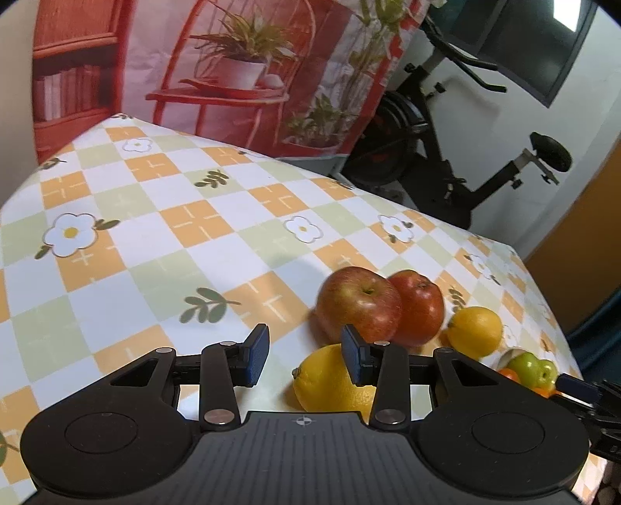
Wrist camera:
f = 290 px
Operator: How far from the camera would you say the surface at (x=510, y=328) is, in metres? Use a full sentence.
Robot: The surface at (x=510, y=328) sits 0.342 m from the camera.
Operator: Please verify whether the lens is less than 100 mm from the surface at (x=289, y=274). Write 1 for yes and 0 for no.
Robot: 0
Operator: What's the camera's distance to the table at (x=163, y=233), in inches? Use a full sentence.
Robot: The table at (x=163, y=233) has a depth from the camera of 9.3 in.
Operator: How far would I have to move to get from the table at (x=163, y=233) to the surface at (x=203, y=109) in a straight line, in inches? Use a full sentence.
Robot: Taking depth into account, the table at (x=163, y=233) and the surface at (x=203, y=109) are 22.7 in apart.
